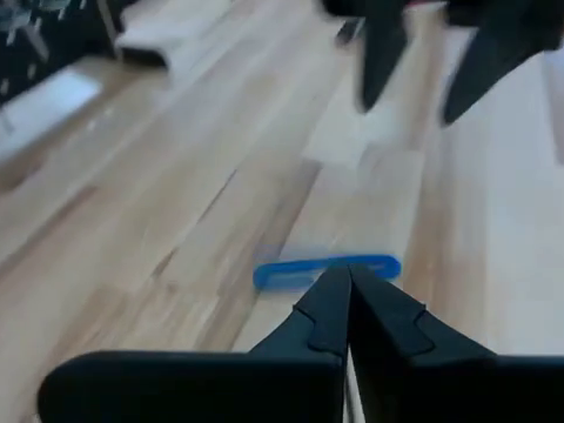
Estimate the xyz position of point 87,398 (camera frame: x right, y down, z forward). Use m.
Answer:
(-0.018, 0.018, 0.037)

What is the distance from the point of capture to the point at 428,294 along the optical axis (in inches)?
7.60

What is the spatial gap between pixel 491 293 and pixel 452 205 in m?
0.07

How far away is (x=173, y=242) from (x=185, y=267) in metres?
0.02

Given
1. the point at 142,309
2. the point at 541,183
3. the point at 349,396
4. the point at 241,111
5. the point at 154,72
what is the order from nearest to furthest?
the point at 349,396 < the point at 142,309 < the point at 541,183 < the point at 241,111 < the point at 154,72

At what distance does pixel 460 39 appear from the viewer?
404mm

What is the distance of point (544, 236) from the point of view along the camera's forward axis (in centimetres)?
21.2

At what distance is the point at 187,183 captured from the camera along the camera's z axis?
0.882 ft

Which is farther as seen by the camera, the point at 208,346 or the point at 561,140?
the point at 561,140

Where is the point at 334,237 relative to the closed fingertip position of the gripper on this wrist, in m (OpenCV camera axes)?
(0.012, -0.005, 0.116)

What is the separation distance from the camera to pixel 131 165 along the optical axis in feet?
0.95

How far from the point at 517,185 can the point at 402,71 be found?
0.569 feet

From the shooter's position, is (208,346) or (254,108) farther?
(254,108)

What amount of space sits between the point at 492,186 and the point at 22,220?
0.31 m

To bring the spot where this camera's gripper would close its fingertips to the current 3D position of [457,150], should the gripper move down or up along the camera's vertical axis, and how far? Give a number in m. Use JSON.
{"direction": "up", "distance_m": 0.065}

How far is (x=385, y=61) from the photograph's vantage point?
190mm

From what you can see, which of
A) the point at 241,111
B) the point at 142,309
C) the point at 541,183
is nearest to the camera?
the point at 142,309

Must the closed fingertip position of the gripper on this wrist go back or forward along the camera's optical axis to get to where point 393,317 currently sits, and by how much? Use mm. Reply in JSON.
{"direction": "back", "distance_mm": 39}

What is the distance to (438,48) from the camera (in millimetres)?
390

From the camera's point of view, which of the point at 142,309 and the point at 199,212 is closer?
the point at 142,309

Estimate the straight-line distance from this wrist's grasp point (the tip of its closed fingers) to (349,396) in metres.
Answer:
0.08

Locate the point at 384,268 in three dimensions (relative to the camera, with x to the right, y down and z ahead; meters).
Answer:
(0.057, 0.031, 0.205)

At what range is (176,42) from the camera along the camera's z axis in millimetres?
441

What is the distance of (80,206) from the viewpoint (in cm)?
26.1

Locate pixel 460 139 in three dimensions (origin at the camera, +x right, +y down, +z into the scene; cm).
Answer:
(13.7, -5.6, 28.2)

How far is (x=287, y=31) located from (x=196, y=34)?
0.11m

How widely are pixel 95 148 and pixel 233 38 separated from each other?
0.22 m
